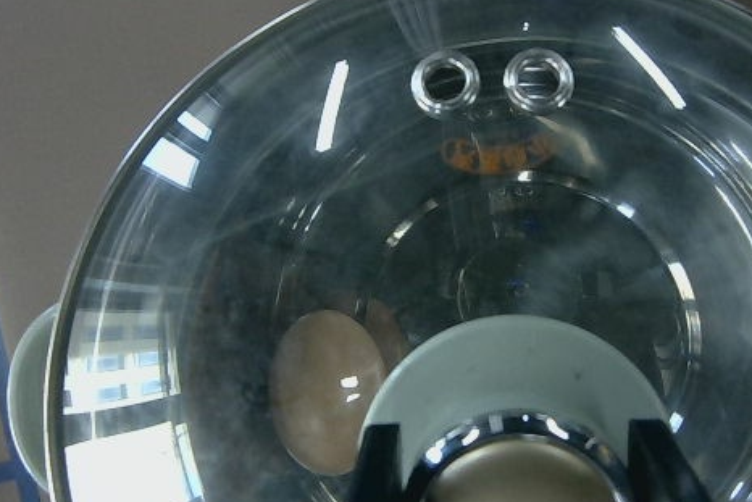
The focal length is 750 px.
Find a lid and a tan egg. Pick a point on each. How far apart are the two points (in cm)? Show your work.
Lid: at (676, 246), depth ≈ 26.9 cm
Tan egg: at (326, 367), depth ≈ 27.0 cm
Offset across the image ≈ 13.4 cm
Depth offset = 27.0 - 26.9 = 0.1 cm
Distance = sqrt(offset across the image^2 + depth offset^2) = sqrt(13.4^2 + 0.1^2) = 13.4 cm
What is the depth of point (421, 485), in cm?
14.3
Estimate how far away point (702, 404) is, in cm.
27.4
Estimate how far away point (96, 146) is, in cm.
34.7
